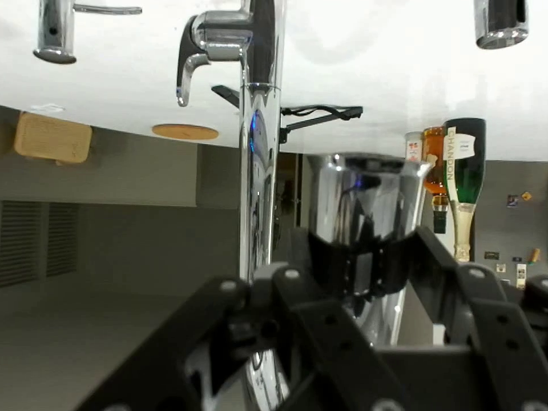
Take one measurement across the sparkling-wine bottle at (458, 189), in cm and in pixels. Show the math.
Actual size: about 7.8 cm
Endpoints: (446, 189), (481, 190)
Size in pixels = sqrt((481 - 446)^2 + (190 - 189)^2) = 35 px
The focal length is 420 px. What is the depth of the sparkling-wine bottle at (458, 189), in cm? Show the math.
Distance = focal length * actual size / size in pixels = 420 * 7.8 / 35 = 93.6 cm
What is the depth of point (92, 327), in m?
5.436
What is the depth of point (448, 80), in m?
0.710
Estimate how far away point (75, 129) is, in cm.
301.7
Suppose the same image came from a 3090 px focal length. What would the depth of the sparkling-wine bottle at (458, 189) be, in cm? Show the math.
Distance = focal length * actual size / size in pixels = 3090 * 7.8 / 35 = 688.6 cm
